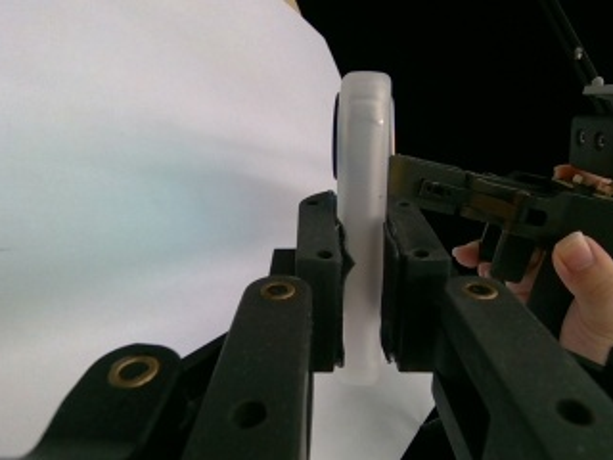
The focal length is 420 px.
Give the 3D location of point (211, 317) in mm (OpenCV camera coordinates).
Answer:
(-52, 48, 232)

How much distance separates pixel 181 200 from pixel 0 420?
13.5 centimetres

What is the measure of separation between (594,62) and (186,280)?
0.995 m

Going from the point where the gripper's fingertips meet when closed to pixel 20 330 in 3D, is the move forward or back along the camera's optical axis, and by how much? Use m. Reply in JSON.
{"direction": "forward", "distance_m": 0.045}

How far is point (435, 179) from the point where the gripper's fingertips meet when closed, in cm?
12.9

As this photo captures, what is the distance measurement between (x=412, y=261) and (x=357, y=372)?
0.124 ft

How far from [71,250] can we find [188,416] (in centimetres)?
14.7

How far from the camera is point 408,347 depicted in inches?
3.36

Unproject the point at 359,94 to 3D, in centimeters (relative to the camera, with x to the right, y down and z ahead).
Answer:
(1.2, -3.0, 9.3)

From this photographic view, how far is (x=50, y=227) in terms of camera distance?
0.588 ft

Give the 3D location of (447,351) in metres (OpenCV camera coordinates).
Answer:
(0.027, 0.023, 0.077)

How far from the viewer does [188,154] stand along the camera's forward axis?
26.8cm

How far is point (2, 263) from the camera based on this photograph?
0.522ft

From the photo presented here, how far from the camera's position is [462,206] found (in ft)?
0.742

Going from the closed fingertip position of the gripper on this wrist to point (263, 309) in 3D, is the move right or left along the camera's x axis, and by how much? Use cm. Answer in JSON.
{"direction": "left", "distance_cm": 2.3}

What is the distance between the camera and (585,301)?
215mm

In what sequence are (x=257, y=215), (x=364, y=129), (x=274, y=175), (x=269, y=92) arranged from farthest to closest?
(x=269, y=92) > (x=274, y=175) > (x=257, y=215) > (x=364, y=129)

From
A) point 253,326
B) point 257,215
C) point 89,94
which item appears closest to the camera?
point 253,326

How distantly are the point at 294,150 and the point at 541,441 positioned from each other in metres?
0.361

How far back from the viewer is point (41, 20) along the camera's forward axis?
0.215 meters

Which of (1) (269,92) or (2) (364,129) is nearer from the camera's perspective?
(2) (364,129)

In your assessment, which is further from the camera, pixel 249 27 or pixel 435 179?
pixel 249 27

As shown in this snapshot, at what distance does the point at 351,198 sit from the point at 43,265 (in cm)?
13.9

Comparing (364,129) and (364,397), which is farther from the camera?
(364,397)

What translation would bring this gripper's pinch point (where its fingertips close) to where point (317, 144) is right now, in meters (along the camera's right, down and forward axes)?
(-0.004, -0.092, 0.328)

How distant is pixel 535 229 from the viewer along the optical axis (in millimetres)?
221

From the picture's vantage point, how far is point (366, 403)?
0.328 m
